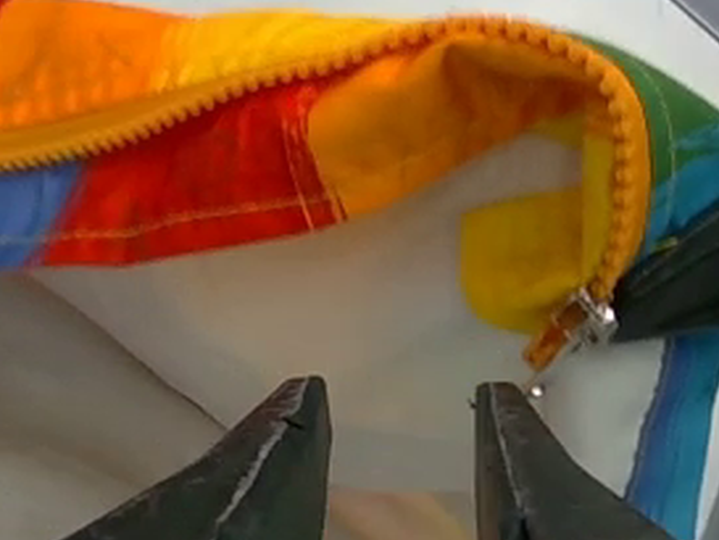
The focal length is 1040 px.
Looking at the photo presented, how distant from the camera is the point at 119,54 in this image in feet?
0.72

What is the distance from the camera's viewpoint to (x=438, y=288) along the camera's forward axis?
0.677 ft

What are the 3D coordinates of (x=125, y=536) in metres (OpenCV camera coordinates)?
(-0.020, 0.023, 0.091)

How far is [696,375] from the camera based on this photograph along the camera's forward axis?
20.7 centimetres

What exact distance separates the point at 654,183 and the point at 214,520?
0.10 m

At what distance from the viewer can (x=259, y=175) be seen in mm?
192

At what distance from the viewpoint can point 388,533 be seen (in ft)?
1.15

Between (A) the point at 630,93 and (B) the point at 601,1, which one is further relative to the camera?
(B) the point at 601,1

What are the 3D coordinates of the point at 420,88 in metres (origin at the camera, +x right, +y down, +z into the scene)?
(0.010, -0.030, 0.172)

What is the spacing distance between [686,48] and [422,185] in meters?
0.48

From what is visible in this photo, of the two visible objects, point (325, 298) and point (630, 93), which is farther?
point (325, 298)

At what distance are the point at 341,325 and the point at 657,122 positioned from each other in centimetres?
8.9

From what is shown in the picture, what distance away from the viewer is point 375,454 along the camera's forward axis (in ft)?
0.81

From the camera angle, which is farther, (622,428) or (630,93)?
(622,428)

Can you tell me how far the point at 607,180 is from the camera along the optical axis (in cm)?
16.8

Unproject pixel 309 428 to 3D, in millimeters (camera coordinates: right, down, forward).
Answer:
(-6, 20, 131)

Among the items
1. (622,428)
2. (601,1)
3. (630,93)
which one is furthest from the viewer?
(601,1)

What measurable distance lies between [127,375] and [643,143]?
225mm

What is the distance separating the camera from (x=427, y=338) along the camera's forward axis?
0.21 m

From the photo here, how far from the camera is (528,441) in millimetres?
115

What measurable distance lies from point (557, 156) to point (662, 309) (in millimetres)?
34

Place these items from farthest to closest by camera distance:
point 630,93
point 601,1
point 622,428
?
1. point 601,1
2. point 622,428
3. point 630,93
